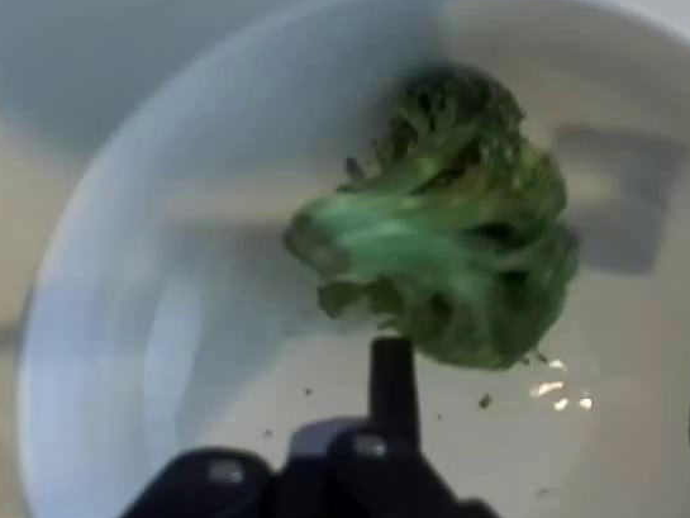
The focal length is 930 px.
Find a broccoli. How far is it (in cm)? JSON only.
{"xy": [436, 241], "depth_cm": 19.3}
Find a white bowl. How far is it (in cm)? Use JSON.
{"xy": [189, 355], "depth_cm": 22.4}
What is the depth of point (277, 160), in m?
0.22
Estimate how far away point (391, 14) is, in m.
0.19
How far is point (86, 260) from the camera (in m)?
0.19
